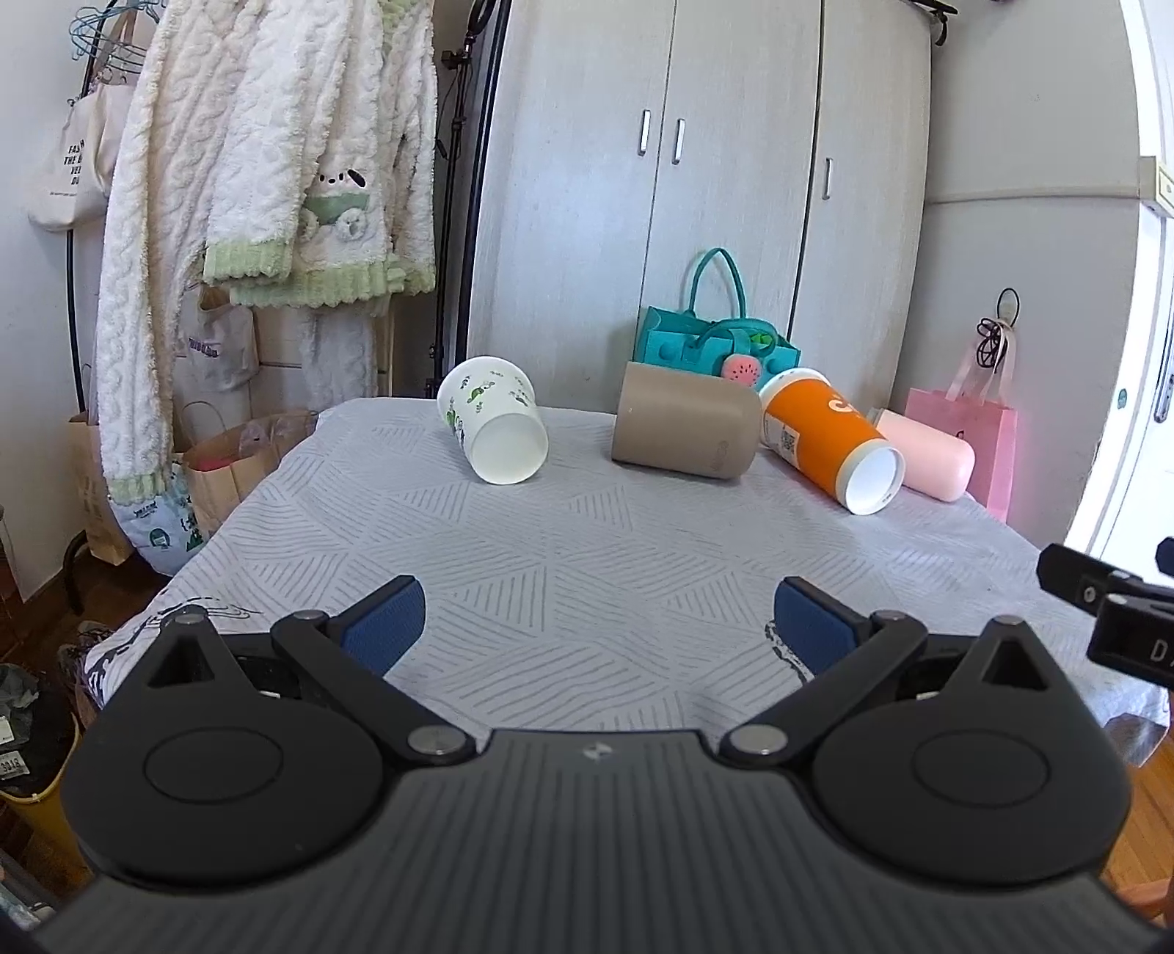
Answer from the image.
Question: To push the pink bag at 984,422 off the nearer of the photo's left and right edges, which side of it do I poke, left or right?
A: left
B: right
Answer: A

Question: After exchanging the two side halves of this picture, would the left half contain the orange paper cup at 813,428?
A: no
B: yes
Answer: B

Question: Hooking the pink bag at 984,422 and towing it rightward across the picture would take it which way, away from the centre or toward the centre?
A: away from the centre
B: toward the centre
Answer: A

